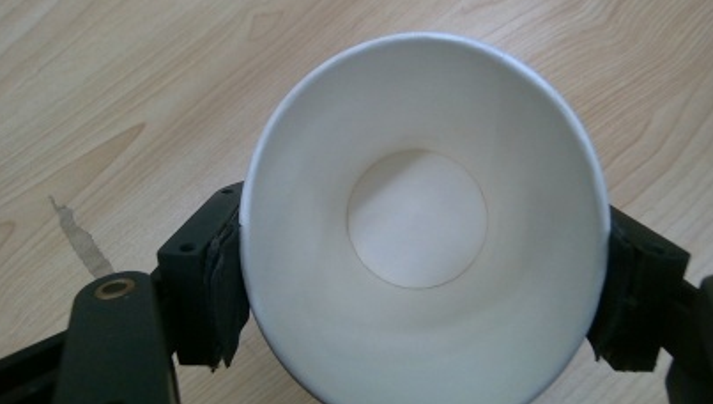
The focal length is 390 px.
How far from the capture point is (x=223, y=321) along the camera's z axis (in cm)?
7.4

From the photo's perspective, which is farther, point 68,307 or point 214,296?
point 68,307

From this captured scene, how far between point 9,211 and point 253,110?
0.389 feet

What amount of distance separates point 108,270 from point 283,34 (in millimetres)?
134

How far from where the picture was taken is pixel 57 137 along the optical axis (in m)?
0.178

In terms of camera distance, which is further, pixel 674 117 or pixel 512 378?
pixel 674 117

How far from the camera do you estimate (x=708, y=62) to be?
17.9cm

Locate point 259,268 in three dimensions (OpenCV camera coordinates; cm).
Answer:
(-2.0, 1.4, 8.1)

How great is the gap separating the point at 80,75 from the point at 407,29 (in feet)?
0.517

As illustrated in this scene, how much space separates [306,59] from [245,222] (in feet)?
0.412

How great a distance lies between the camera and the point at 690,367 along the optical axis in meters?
0.064

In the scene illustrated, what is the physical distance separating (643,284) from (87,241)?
0.655 ft

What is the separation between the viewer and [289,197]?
0.304 feet

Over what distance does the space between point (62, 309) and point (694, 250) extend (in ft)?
0.911

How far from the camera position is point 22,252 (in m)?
0.170

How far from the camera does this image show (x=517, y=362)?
0.079 meters

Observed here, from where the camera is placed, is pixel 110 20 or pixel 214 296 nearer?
pixel 214 296

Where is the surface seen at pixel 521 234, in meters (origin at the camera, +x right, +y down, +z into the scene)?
(0.042, 0.008, 0.099)

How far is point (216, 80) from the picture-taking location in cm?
18.1

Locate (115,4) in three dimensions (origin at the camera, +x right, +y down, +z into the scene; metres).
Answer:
(-0.118, -0.097, 0.187)

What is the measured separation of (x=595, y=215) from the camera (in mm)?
76
